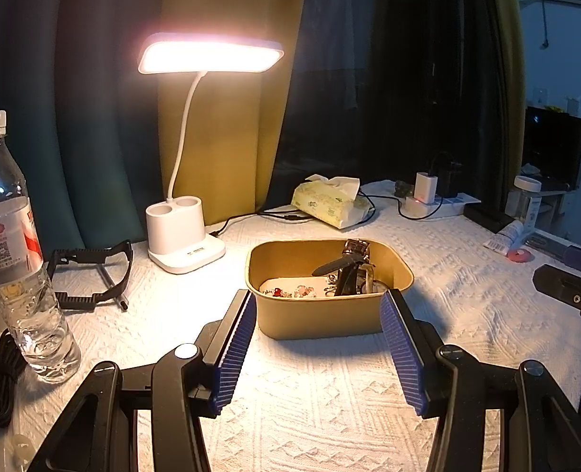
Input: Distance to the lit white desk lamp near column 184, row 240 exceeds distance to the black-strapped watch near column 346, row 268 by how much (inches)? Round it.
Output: 5
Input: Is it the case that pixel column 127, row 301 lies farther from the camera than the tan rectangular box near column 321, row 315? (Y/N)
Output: Y
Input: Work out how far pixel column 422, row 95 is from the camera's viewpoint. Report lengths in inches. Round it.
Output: 38
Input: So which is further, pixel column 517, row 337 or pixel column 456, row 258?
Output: pixel column 456, row 258
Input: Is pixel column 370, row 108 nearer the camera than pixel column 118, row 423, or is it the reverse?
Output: pixel column 118, row 423
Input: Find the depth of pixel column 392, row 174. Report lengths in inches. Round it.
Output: 34
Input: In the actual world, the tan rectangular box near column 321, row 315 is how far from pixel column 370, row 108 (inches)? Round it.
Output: 29
